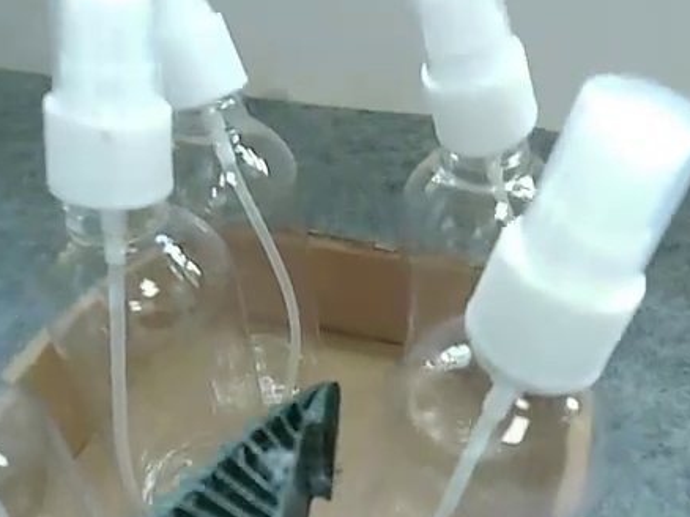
The distance between the lens and the surface at <619, 402> is 226 mm.
For the surface at <358, 148> versus the box at pixel <364, 289>, closer to the camera is the box at pixel <364, 289>.
The segment joining the box at pixel <364, 289> and the surface at <358, 148> has a length of 130 mm.
